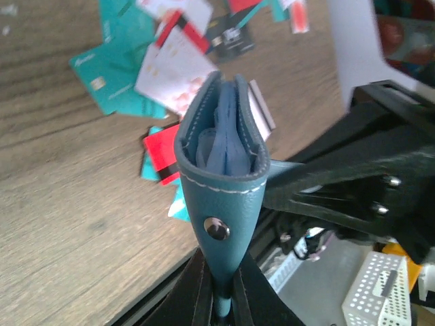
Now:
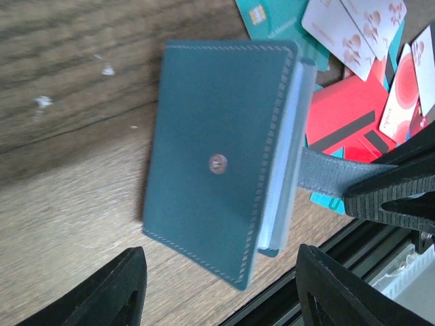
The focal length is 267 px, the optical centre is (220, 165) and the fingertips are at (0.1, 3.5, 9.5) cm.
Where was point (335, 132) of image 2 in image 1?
[173, 164]
